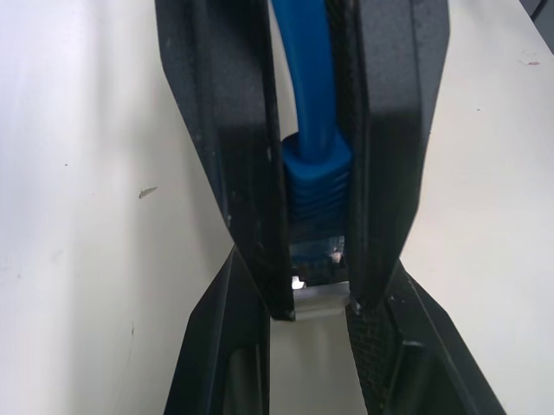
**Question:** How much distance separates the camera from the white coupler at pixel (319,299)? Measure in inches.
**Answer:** roughly 2.8 inches

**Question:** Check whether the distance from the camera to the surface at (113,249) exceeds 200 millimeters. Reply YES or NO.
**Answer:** NO

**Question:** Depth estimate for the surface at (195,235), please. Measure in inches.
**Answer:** roughly 4.8 inches

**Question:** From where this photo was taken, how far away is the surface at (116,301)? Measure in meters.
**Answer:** roughly 0.116 meters

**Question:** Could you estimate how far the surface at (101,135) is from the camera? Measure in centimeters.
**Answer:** roughly 14.5 centimeters

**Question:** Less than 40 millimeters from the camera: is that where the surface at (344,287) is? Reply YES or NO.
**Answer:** NO

